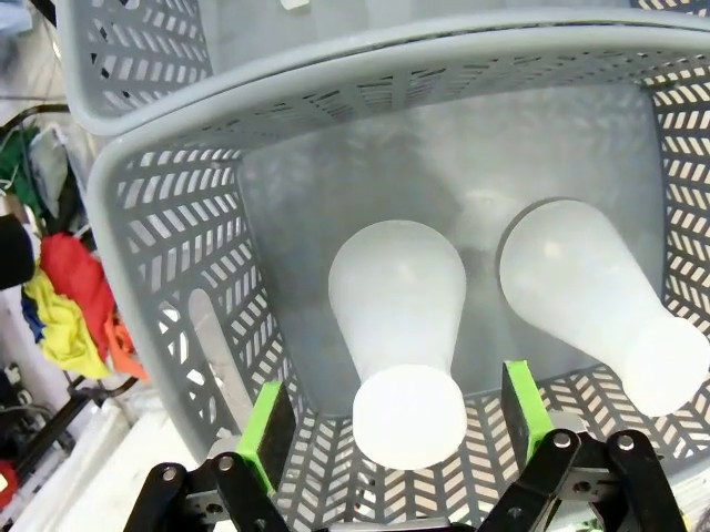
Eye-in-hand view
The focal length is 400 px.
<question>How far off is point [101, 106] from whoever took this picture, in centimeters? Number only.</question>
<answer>12.1</answer>
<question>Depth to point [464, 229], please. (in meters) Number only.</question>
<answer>0.240</answer>
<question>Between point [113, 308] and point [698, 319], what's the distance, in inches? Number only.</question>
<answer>53.7</answer>
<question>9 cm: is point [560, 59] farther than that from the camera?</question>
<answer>Yes</answer>
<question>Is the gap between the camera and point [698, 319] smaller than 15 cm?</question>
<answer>No</answer>
